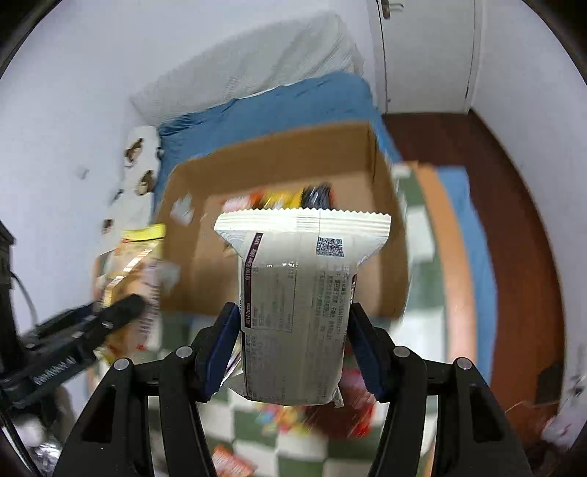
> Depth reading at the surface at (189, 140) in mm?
roughly 1012 mm
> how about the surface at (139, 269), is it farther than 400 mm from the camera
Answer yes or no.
no
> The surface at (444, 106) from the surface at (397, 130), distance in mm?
roughly 527 mm
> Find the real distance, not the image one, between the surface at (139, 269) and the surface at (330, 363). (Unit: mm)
roughly 167 mm
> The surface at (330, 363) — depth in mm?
roughly 95 mm
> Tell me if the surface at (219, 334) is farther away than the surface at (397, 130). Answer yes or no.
no
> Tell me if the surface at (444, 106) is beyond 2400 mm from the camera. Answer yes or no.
no
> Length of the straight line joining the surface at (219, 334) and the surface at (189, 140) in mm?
roughly 1246 mm
